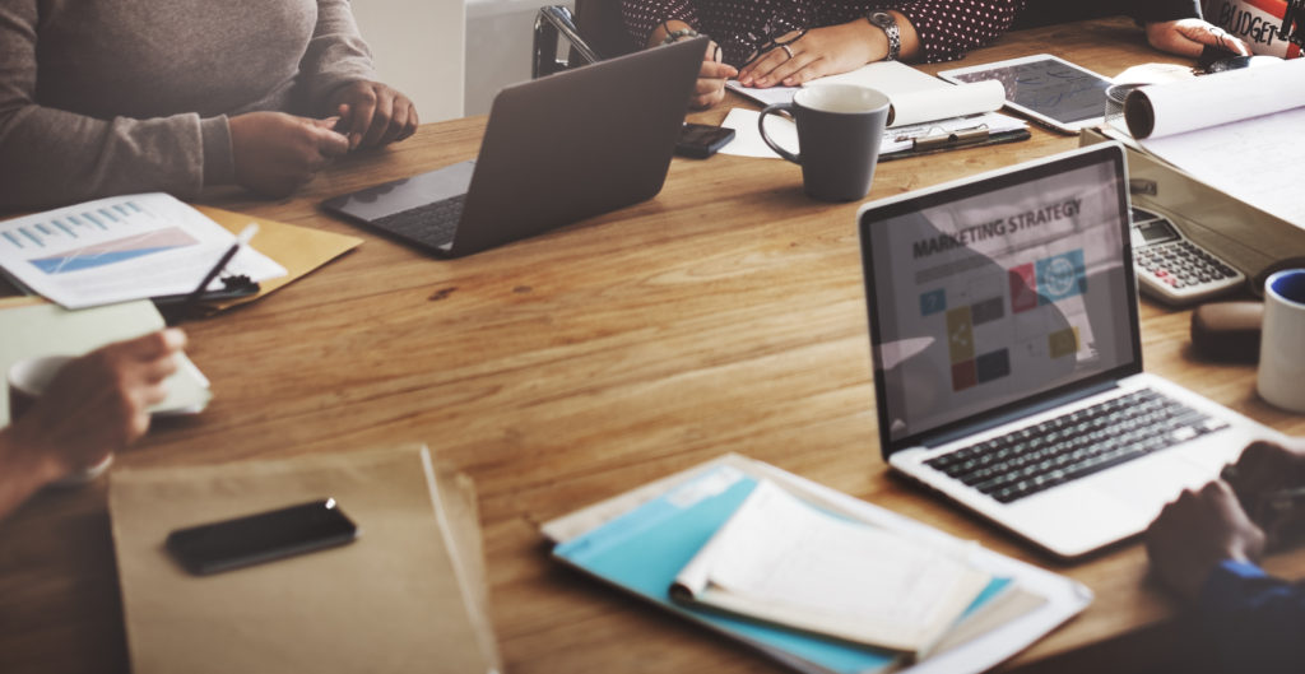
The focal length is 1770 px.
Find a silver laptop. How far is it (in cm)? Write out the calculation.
Position in the image: (1030, 354)
Opposite edges: (936, 186), (1132, 535)
Size in pixels = √((1132 - 936)² + (535 - 186)²) = 400 px
Physical size ≈ 32.0 cm
Depth = focal length × physical size / size in pixels = 1770 × 32.0 / 400 = 141.6 cm
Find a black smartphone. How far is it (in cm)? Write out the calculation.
Position in the image: (261, 538)
Opposite edges: (168, 551), (351, 520)
Size in pixels = √((351 - 168)² + (551 - 520)²) = 186 px
Physical size ≈ 13.2 cm
Depth = focal length × physical size / size in pixels = 1770 × 13.2 / 186 = 125.6 cm
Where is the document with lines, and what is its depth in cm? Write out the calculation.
Position in the image: (830, 575)
Opposite edges: (697, 554), (974, 599)
Size in pixels = √((974 - 697)² + (599 - 554)²) = 281 px
Physical size ≈ 19.6 cm
Depth = focal length × physical size / size in pixels = 1770 × 19.6 / 281 = 123.5 cm
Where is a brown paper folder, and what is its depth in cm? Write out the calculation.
Position in the image: (312, 591)
Opposite edges: (120, 567), (481, 575)
Size in pixels = √((481 - 120)² + (575 - 567)²) = 361 px
Physical size ≈ 25.0 cm
Depth = focal length × physical size / size in pixels = 1770 × 25.0 / 361 = 122.6 cm
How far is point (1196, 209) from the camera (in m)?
1.717
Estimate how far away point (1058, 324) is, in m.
1.462
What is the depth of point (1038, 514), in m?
1.335
